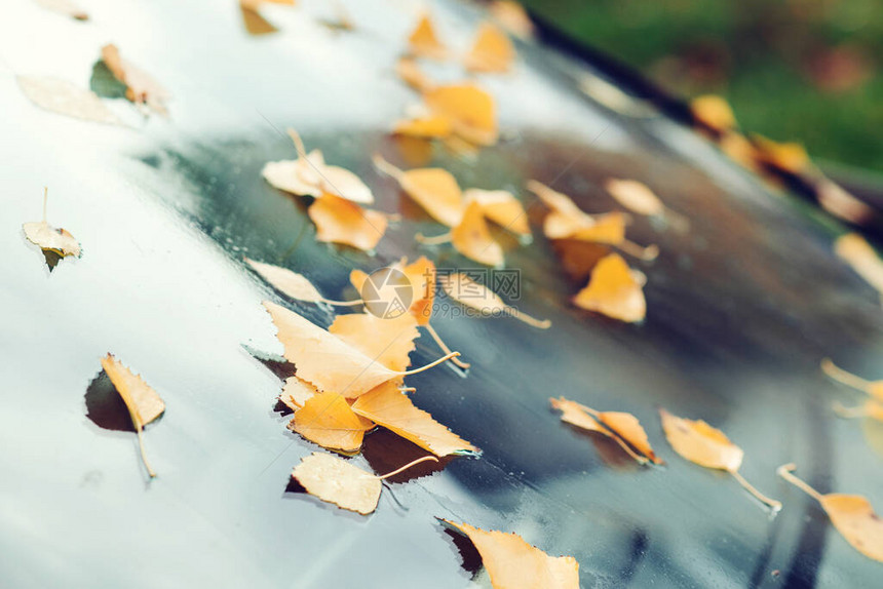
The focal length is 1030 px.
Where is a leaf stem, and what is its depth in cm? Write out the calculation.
Location: (405, 467)
Edges: (366, 477), (434, 457)
Apparent size = sqrt((434 - 366)^2 + (477 - 457)^2) = 71 px
Physical size: about 2.0 cm
Depth = focal length * physical size / apparent size = 1030 * 2.0 / 71 = 29.0 cm
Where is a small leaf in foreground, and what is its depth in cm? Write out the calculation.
Location: (409, 421)
Edges: (361, 395), (475, 452)
Apparent size = sqrt((475 - 361)^2 + (452 - 395)^2) = 127 px
Physical size: about 3.7 cm
Depth = focal length * physical size / apparent size = 1030 * 3.7 / 127 = 30.0 cm
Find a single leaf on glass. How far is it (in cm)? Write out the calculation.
Location: (330, 356)
Edges: (264, 305), (416, 372)
Apparent size = sqrt((416 - 264)^2 + (372 - 305)^2) = 166 px
Physical size: about 4.9 cm
Depth = focal length * physical size / apparent size = 1030 * 4.9 / 166 = 30.4 cm
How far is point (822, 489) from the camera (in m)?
0.37
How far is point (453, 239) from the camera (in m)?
0.40
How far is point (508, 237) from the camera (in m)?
0.43
